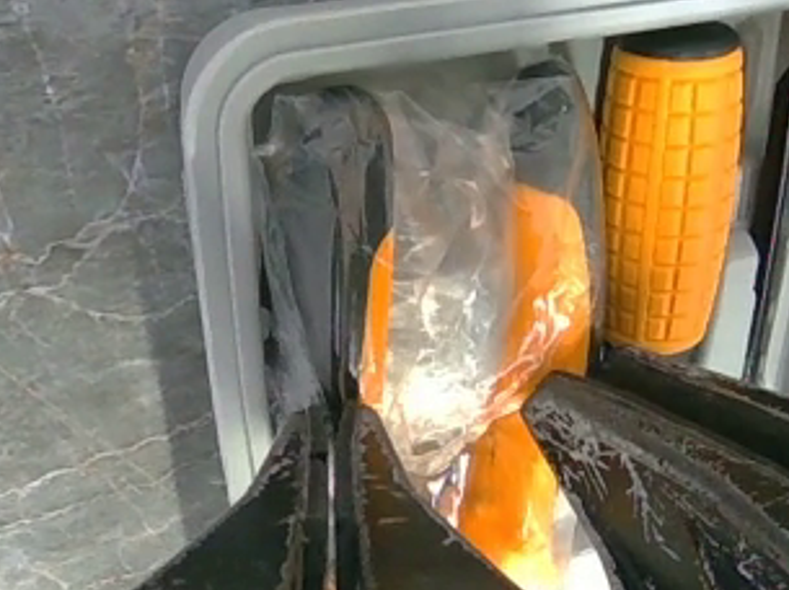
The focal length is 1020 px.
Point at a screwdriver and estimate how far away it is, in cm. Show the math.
Location: (673, 99)
Edge pixels: (606, 185), (735, 190)
Apparent span = √((735 − 606)² + (190 − 185)²) = 129 px
Actual span ≈ 2.1 cm
Depth = focal length × actual span ÷ apparent span = 1020 × 2.1 ÷ 129 = 16.6 cm
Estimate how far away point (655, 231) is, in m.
0.17
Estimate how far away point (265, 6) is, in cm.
15.0
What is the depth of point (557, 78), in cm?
15.5
